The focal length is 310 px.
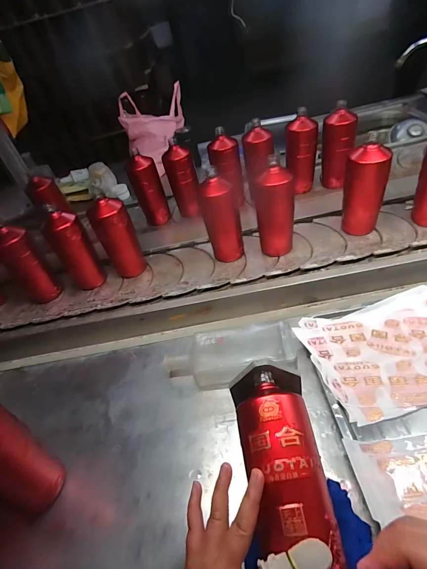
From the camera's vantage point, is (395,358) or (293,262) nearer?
(395,358)

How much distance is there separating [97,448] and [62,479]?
0.195ft

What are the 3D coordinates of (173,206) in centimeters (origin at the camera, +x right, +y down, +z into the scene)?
(-12.9, -24.9, 100.3)

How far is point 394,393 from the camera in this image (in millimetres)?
465

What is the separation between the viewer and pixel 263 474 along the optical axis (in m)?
0.307

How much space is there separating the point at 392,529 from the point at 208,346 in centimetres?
35.7

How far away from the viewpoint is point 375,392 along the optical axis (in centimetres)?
47.2

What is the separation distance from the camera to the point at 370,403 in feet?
1.511

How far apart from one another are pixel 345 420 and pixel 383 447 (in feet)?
0.175

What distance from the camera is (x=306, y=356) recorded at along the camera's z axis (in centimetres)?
54.6

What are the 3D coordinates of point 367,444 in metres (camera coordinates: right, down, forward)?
(0.204, 0.212, 0.414)

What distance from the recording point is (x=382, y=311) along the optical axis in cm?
57.3

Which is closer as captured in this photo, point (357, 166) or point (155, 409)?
point (155, 409)

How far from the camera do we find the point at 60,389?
603mm

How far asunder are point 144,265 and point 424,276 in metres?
0.637

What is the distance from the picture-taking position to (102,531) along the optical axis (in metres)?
0.412

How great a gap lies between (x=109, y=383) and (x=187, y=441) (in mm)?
199

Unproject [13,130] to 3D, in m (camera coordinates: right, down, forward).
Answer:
(-0.701, -0.539, 1.096)

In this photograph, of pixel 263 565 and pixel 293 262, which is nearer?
pixel 263 565

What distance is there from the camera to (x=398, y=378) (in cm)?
48.0

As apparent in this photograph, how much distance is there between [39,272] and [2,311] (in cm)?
14.7

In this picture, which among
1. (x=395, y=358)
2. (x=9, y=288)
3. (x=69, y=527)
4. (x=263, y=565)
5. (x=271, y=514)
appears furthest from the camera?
(x=9, y=288)

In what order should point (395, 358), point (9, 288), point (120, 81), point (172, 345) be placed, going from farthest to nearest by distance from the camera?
point (120, 81), point (9, 288), point (172, 345), point (395, 358)
